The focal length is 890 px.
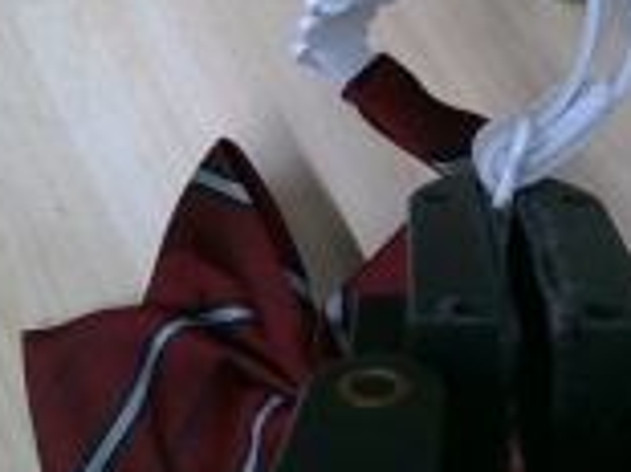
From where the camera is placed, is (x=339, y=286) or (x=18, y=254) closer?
(x=339, y=286)

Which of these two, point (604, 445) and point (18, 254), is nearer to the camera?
point (604, 445)

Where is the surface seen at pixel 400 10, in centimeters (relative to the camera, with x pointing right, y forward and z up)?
(2.2, 22.2, 5.8)

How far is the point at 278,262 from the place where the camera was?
8.46 inches

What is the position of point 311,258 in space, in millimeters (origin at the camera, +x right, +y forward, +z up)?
(0, 227, -5)

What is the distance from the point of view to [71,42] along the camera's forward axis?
0.798ft

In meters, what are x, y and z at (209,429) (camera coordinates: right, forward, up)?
(-0.025, 0.221, -0.046)

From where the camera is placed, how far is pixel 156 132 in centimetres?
23.7

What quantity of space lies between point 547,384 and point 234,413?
153 mm

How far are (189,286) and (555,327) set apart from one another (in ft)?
0.52

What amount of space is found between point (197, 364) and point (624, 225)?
0.11 meters

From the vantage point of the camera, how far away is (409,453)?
6.4cm

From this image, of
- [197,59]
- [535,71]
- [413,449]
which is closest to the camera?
[413,449]

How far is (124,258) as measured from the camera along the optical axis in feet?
0.78

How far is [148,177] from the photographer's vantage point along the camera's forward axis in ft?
0.78

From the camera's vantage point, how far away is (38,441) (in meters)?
0.24

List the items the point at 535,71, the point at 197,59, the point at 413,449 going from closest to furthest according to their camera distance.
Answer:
1. the point at 413,449
2. the point at 535,71
3. the point at 197,59

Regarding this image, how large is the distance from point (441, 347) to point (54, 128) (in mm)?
190

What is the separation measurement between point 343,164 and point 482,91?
40mm

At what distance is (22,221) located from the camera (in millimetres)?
246

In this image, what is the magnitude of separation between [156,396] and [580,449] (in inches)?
6.48

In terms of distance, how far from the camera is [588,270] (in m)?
0.08
